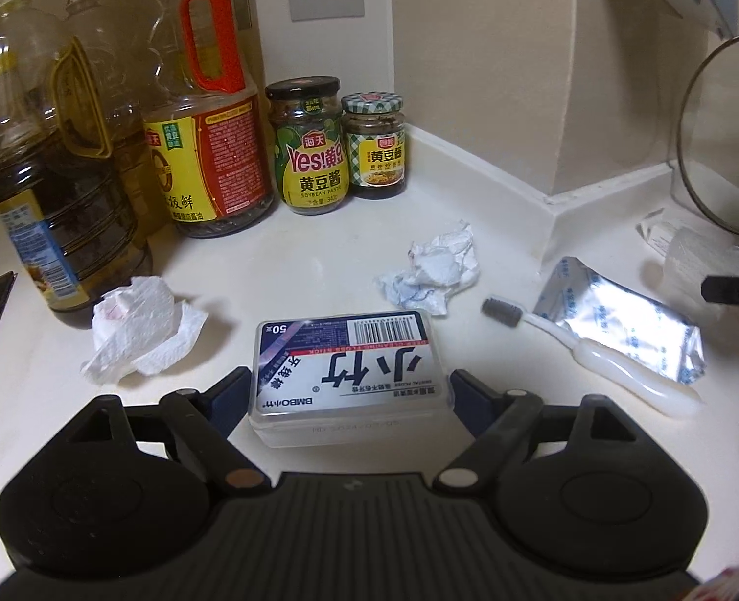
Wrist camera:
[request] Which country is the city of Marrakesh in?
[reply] Morocco
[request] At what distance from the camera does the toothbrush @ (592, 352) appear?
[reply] 20 cm
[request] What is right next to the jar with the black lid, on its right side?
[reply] A smaller jar with a checkered lid
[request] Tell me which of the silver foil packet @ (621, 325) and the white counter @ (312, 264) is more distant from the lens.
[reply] the white counter
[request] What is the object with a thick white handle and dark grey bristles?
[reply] It is a toothbrush.
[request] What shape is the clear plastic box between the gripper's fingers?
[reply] Rectangular with rounded corners
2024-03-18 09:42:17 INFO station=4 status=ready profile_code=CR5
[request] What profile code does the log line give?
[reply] The profile code is CR5.
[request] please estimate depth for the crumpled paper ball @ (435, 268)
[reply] 22 cm
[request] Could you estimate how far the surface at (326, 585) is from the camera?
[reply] 4 cm
